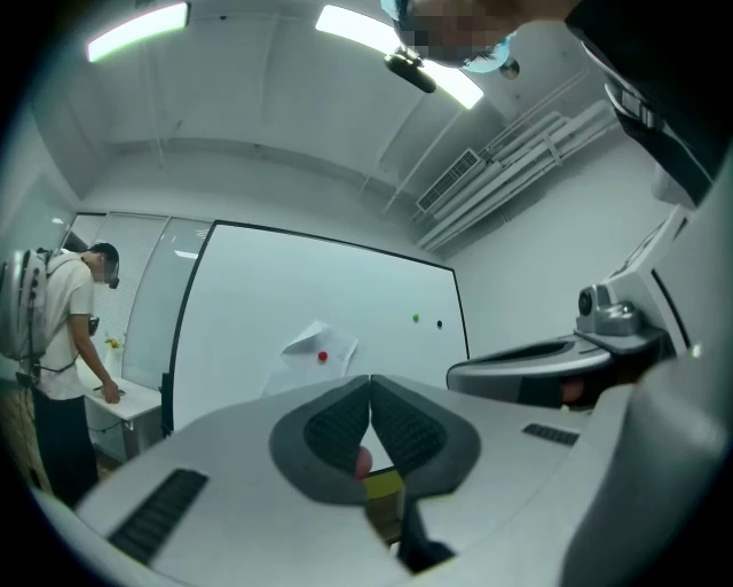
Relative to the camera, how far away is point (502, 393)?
0.243 ft

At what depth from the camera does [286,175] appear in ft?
5.60

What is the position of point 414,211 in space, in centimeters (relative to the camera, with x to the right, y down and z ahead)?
(69.9, -120.6, 237.7)

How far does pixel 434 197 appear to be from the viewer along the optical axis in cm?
171.0

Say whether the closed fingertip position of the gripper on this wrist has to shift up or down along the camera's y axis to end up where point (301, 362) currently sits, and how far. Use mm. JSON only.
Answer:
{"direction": "down", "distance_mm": 156}

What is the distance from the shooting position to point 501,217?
166.2 centimetres

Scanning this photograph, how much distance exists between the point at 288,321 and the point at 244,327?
13.3cm

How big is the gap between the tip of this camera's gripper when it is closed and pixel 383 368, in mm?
502

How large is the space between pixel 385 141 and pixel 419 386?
204.1 centimetres

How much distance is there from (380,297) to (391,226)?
1.75 meters

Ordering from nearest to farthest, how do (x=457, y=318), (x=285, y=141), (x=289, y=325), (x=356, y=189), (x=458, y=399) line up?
(x=458, y=399) < (x=289, y=325) < (x=457, y=318) < (x=285, y=141) < (x=356, y=189)

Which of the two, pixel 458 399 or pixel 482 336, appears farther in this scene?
pixel 482 336

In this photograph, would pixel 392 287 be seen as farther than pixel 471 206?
No

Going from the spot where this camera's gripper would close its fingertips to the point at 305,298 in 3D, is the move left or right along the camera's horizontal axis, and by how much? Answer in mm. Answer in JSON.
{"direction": "left", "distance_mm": 210}

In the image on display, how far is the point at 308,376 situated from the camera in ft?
1.54

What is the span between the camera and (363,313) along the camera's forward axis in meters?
0.61

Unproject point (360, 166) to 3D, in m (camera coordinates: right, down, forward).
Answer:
(-0.076, -1.437, 1.715)

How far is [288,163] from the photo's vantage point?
173.2cm

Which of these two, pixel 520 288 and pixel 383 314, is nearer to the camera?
pixel 383 314

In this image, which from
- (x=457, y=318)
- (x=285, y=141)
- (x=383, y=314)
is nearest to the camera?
(x=383, y=314)

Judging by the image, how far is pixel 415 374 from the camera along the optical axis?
23.62 inches

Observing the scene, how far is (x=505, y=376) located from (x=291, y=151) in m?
2.47

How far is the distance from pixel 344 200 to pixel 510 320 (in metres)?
2.31

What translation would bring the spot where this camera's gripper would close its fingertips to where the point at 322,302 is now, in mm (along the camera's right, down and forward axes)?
(-157, -22, 458)

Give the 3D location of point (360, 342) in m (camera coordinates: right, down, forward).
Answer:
(-0.022, 0.167, 0.569)

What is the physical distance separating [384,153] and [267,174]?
133.6cm

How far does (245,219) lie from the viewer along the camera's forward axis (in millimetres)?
1374
